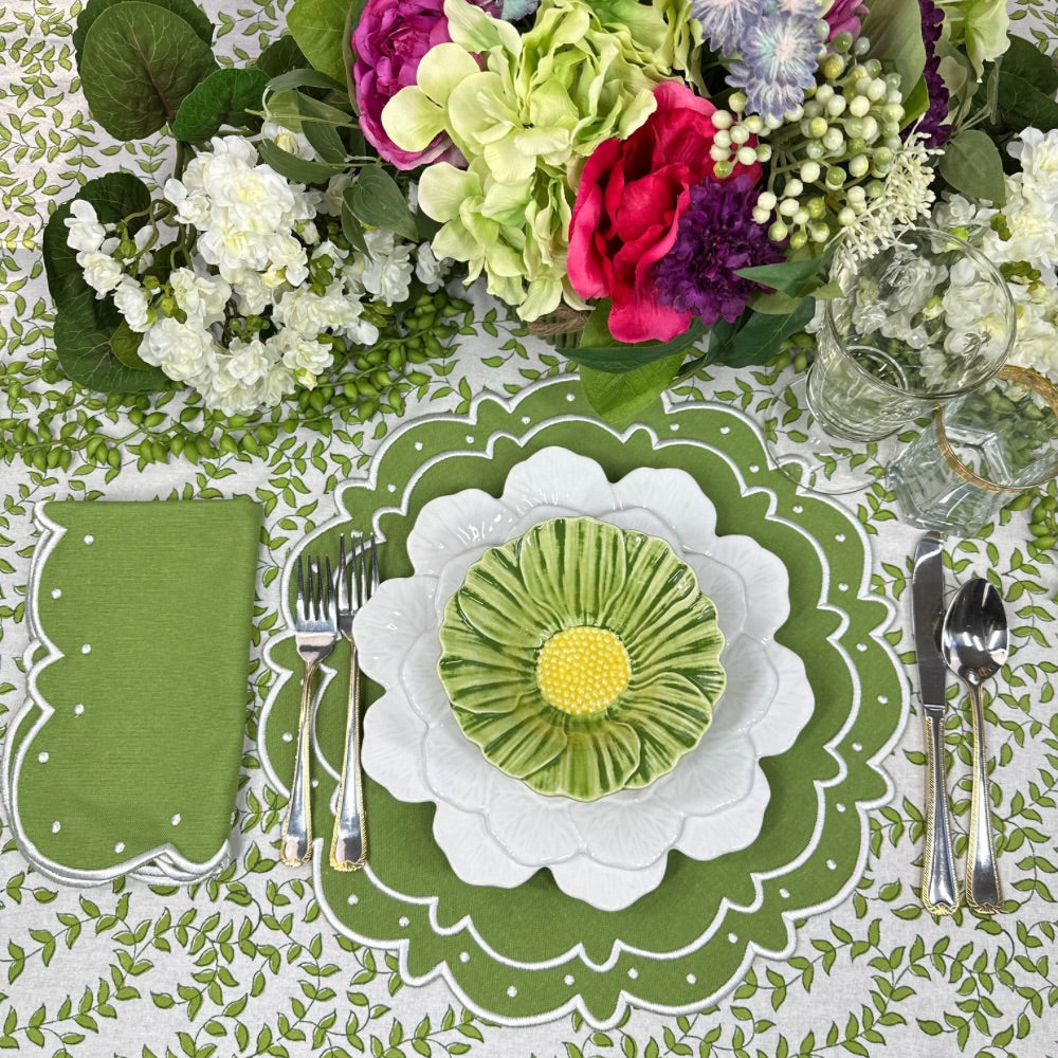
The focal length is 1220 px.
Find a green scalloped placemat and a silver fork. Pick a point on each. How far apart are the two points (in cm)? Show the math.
Green scalloped placemat: at (691, 894), depth ~ 74.1 cm
Silver fork: at (352, 780), depth ~ 75.0 cm
Offset in the image plane ~ 21.7 cm
Depth offset = 75.0 - 74.1 = 0.9 cm
Total distance = sqrt(offset in the image plane**2 + depth offset**2) = sqrt(21.7**2 + 0.9**2) = 21.7 cm
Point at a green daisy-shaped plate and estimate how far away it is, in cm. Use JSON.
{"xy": [582, 657], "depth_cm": 74.2}
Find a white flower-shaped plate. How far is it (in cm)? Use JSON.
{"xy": [621, 819], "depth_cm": 72.9}
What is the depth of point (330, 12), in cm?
65.9
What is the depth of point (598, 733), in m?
0.74
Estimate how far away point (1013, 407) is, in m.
0.77
